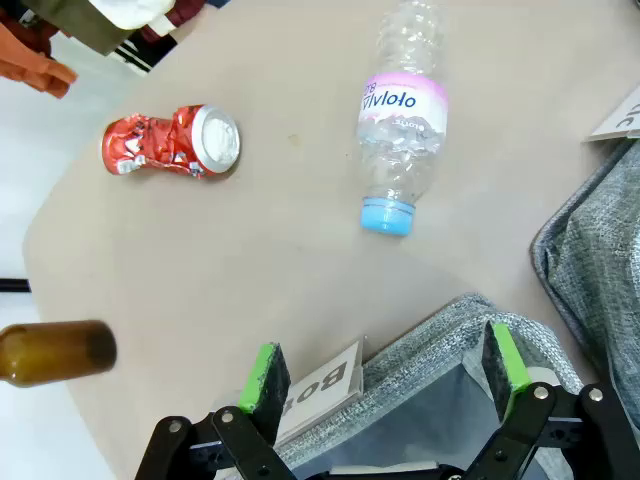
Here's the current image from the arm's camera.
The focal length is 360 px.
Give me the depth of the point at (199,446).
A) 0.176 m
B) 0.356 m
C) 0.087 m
C) 0.087 m
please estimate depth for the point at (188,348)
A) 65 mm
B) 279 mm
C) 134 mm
B) 279 mm
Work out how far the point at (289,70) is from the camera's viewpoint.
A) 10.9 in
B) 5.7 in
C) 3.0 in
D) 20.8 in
A) 10.9 in
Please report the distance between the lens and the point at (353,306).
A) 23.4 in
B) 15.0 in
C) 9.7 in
C) 9.7 in
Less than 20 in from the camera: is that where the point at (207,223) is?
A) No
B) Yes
B) Yes
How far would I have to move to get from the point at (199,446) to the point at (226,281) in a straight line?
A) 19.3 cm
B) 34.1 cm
A) 19.3 cm
